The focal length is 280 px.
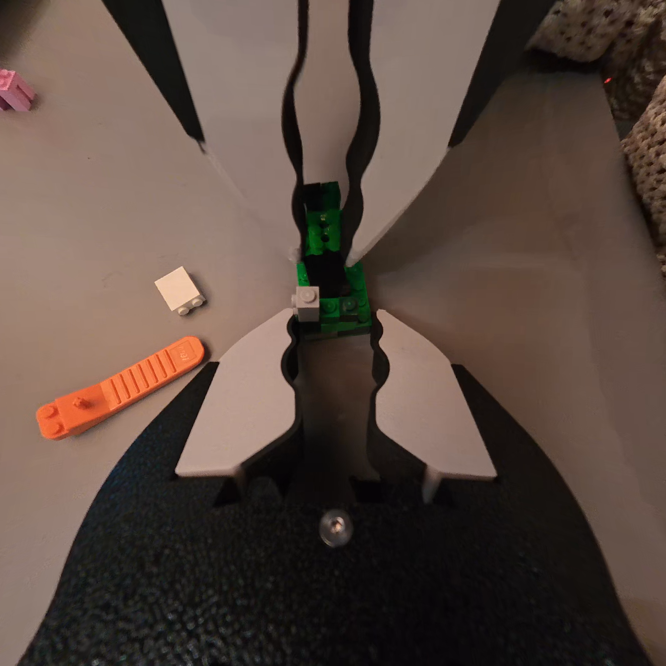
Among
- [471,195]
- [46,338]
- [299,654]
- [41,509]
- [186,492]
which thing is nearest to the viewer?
[299,654]

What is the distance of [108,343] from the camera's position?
14.3 centimetres

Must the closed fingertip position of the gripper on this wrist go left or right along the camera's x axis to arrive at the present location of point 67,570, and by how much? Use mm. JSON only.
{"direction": "left", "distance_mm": 45}

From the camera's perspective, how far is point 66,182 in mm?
169

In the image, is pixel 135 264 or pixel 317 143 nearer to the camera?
pixel 135 264

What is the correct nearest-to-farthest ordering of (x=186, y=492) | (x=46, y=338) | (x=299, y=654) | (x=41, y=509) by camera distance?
(x=299, y=654) < (x=186, y=492) < (x=41, y=509) < (x=46, y=338)

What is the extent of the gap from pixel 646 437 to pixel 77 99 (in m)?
0.383

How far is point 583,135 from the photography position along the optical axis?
0.182 metres

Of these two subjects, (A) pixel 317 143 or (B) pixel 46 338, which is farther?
(A) pixel 317 143

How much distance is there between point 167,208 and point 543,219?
0.728 ft

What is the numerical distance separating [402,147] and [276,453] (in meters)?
0.088

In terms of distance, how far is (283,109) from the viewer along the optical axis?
7.0 cm

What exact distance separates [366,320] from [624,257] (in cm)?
15.6

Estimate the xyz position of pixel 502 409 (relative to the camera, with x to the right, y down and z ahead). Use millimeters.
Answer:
(47, 21, 77)

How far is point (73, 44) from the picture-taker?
0.200 meters

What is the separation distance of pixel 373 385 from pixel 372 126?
10.4cm

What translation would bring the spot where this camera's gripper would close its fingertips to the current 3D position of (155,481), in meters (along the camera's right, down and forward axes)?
(-0.038, 0.041, -0.084)

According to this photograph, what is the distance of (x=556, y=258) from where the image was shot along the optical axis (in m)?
0.158

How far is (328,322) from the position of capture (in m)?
0.116

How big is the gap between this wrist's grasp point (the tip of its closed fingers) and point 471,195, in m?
0.114

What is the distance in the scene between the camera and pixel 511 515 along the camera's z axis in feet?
0.180

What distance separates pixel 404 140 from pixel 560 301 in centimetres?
13.3

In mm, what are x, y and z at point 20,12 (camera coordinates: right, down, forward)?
(-233, -239, 208)

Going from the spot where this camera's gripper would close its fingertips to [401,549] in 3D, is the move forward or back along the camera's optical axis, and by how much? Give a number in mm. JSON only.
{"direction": "back", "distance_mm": 97}

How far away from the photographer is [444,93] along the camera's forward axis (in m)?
0.068

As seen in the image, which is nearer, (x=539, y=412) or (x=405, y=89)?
(x=405, y=89)

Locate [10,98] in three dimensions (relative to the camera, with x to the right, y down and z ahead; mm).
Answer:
(-202, -147, 175)
